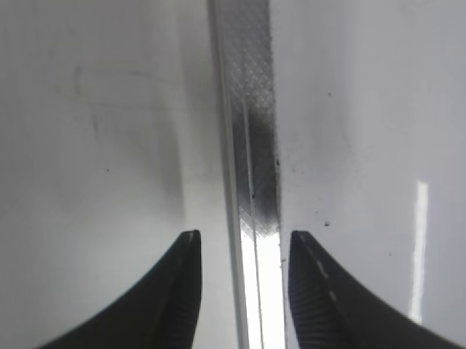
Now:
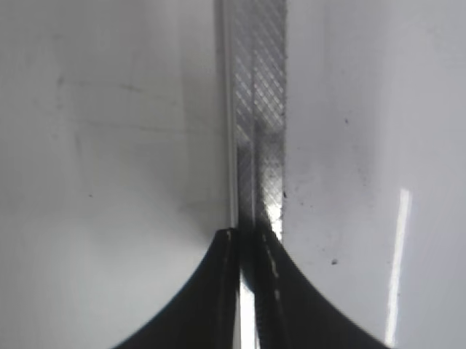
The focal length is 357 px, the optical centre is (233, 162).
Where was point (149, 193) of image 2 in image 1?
[157, 166]
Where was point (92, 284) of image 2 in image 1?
[111, 251]
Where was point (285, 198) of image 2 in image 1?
[278, 165]
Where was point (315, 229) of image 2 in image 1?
[308, 194]
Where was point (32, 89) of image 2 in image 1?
[53, 78]
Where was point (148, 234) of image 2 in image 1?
[158, 203]
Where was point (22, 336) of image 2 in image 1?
[52, 300]
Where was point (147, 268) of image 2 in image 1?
[159, 235]
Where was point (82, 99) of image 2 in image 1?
[95, 85]
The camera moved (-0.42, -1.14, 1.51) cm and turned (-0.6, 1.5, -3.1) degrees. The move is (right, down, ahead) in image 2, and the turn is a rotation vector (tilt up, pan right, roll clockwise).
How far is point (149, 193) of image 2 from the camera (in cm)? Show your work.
In image 1: (157, 166)
Lens distortion: small
Without the rotation = (157, 166) rotated by (0.6, -1.5, 3.1) degrees = (147, 158)
Parallax in y = 158 − 193 = -35 px
Pixels from centre = 158 − 162 = -4 px
Depth = (focal length × move down − pixels from centre × move ahead) / parallax = (357 × (-1.14) − (-4) × 1.51) / (-35) = (-406.98 − (-6.04)) / (-35) = -400.94 / (-35) = 11.5 cm
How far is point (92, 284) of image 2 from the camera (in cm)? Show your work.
In image 1: (111, 251)
Lens distortion: small
Without the rotation = (111, 251) rotated by (0.6, -1.5, 3.1) degrees = (96, 241)
Parallax in y = 241 − 284 = -43 px
Pixels from centre = 241 − 162 = 79 px
Depth = (focal length × move down − pixels from centre × move ahead) / parallax = (357 × (-1.14) − 79 × 1.51) / (-43) = (-406.98 − 119.29) / (-43) = -526.27 / (-43) = 12.2 cm
